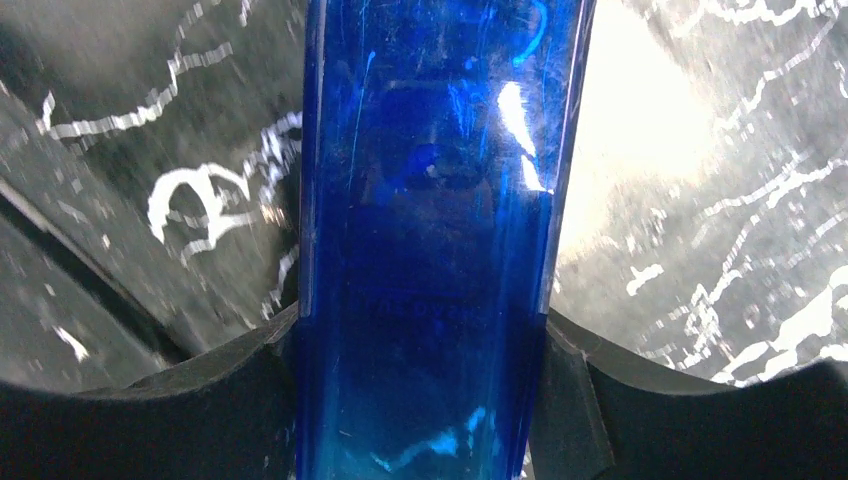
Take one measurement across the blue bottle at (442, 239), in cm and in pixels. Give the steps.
Real size ≈ 6.5 cm
Edge pixels: (301, 234), (556, 243)
Apparent size = √((556 − 301)² + (243 − 234)²) = 255 px
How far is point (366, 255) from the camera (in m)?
0.106
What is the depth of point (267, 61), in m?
0.140
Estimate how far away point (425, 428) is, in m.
0.113
